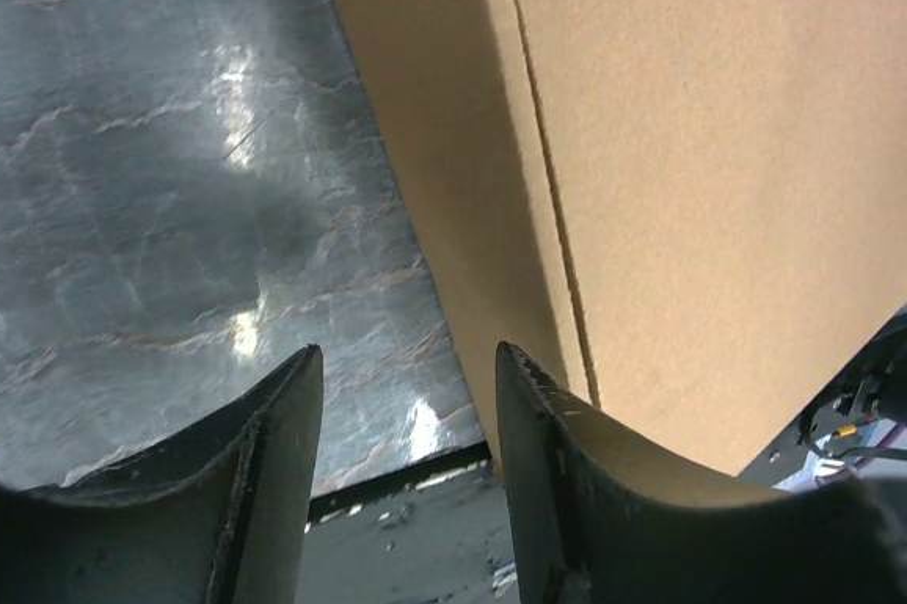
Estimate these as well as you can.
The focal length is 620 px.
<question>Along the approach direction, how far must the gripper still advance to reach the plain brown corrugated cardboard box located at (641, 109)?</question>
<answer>2.6 cm</answer>
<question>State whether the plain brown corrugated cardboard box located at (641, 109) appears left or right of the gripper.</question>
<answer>right</answer>
